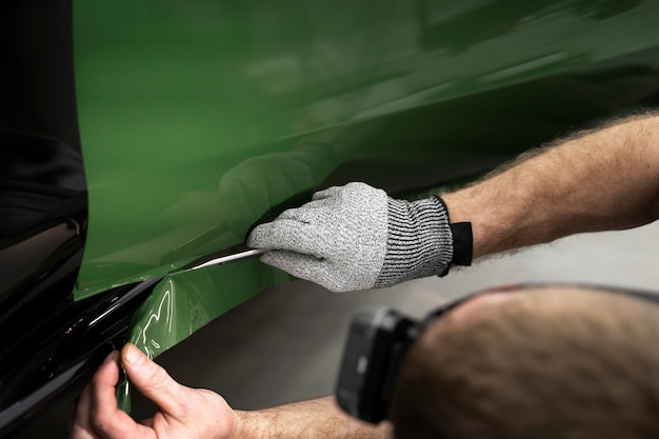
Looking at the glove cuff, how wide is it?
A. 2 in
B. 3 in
B
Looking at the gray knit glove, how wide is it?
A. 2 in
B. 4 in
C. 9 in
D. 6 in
B
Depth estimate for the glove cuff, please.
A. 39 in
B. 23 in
A
